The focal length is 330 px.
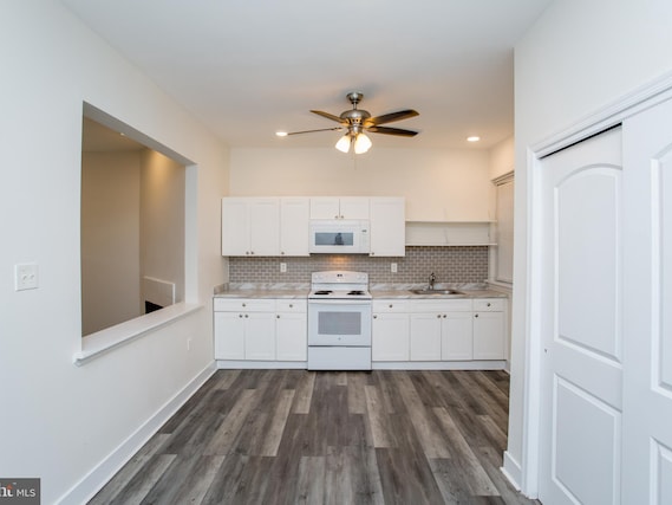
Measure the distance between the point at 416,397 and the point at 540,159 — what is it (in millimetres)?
2331

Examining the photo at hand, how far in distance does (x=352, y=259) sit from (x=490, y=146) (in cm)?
228

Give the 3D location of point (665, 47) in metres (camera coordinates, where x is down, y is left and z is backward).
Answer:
(-0.70, -1.13, -1.12)

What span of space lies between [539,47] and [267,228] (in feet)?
10.1

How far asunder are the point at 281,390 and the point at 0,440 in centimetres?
215

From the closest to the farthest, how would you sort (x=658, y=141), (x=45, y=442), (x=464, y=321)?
1. (x=658, y=141)
2. (x=45, y=442)
3. (x=464, y=321)

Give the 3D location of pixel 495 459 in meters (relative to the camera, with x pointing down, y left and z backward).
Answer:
(1.40, -1.08, -2.21)

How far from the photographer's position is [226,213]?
13.2ft

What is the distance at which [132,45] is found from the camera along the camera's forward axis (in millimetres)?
2110

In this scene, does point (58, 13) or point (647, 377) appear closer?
point (647, 377)

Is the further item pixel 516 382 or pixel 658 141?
pixel 516 382

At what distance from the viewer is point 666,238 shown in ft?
3.72

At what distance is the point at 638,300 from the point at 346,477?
181cm

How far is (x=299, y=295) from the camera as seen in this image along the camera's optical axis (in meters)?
3.88

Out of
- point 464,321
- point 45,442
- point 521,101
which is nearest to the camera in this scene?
point 45,442

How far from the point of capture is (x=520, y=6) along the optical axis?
174 cm

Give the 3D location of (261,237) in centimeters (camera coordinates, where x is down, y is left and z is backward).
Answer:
(-19, 92, -404)

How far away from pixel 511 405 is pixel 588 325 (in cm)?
83

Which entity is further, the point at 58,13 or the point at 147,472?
the point at 147,472

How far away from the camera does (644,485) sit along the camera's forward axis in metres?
1.21

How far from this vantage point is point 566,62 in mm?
1606

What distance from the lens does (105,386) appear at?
2.04 m

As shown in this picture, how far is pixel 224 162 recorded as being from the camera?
4.12 m
